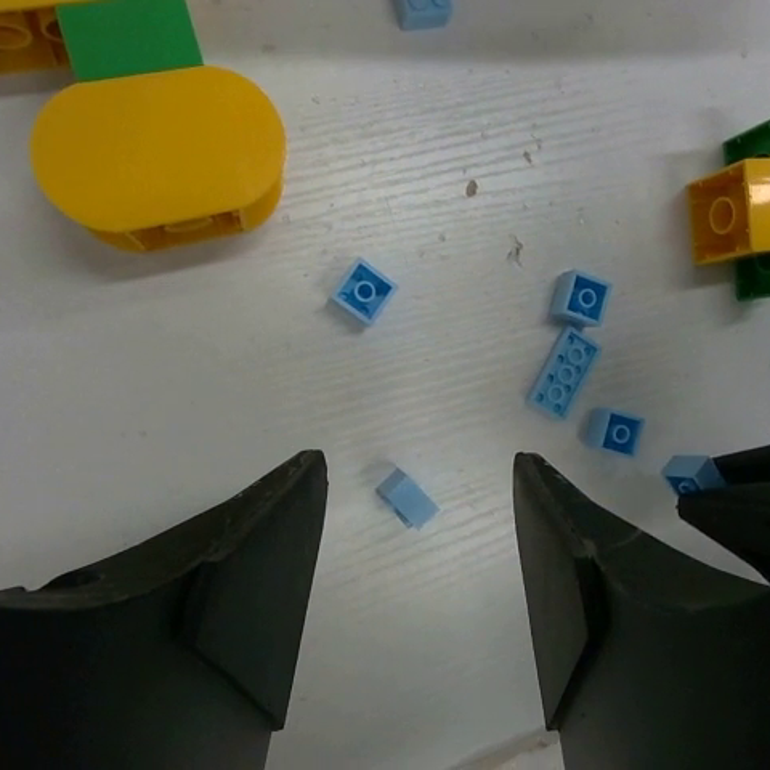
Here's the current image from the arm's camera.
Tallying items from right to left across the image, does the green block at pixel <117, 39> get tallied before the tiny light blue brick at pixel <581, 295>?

No

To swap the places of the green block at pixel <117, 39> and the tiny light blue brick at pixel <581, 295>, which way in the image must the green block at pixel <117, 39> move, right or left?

Right

